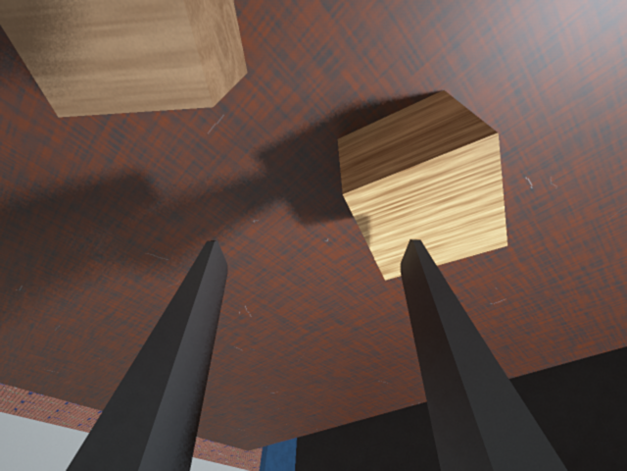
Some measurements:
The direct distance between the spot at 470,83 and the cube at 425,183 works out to 5.9 centimetres.
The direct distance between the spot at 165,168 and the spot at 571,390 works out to 48.5 centimetres.
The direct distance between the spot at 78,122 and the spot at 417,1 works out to 15.3 centimetres.
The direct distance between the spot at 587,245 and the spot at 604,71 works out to 10.5 centimetres.
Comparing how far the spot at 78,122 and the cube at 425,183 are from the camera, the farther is the spot at 78,122.
